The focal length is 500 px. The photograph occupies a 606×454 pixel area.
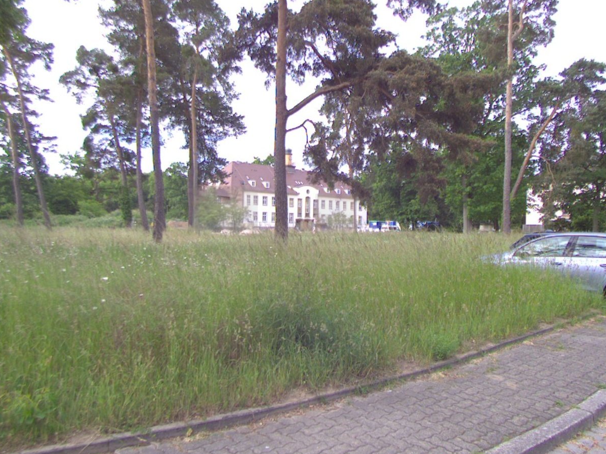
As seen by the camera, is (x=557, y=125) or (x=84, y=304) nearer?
(x=84, y=304)

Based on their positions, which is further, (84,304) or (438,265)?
(438,265)

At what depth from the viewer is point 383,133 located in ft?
56.0

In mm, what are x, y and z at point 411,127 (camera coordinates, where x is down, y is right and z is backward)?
(-2802, 3170, -14805)

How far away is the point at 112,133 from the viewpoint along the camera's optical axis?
171 ft

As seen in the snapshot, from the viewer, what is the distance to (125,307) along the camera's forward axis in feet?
16.5

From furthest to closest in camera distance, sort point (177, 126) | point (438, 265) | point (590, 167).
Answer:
1. point (590, 167)
2. point (177, 126)
3. point (438, 265)

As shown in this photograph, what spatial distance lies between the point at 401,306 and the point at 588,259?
540 centimetres

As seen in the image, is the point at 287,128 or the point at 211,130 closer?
the point at 287,128

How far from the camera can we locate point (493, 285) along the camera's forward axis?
23.6 feet

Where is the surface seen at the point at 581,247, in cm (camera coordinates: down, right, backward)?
(38, 516, -939)

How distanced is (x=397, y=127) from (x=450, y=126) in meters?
2.38

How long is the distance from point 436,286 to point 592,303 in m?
3.83

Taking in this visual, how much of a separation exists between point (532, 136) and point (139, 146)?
141ft

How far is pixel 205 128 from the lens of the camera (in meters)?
55.3

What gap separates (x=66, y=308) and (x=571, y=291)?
7805 millimetres

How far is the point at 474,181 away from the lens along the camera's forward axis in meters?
60.0

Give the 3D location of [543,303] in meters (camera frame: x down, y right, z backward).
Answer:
(1.10, 3.58, -7.54)

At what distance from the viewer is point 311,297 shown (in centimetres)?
559

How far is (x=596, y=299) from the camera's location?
866 centimetres

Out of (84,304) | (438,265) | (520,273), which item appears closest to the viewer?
(84,304)

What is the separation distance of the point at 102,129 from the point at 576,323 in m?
52.8

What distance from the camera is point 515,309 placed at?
22.5 ft
